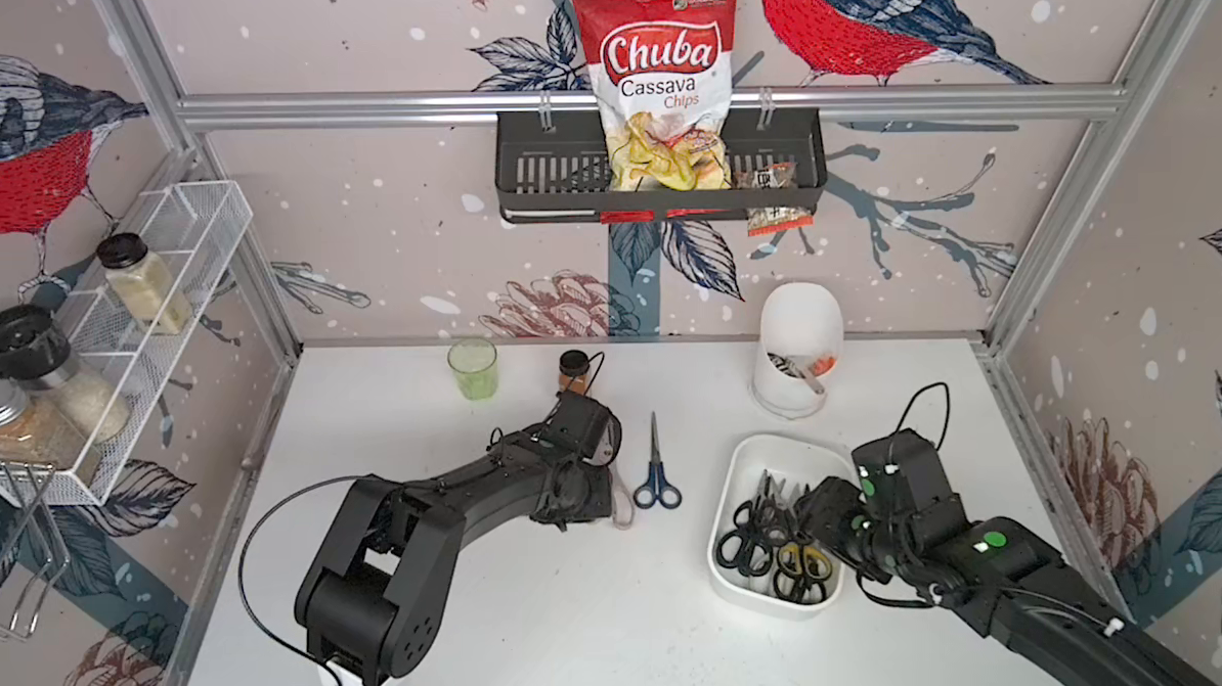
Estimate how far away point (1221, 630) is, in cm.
83.2
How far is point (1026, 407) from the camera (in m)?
1.200
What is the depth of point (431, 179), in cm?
107.1
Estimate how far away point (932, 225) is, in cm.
114.9
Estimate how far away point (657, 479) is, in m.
1.053
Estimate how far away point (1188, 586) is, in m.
0.881
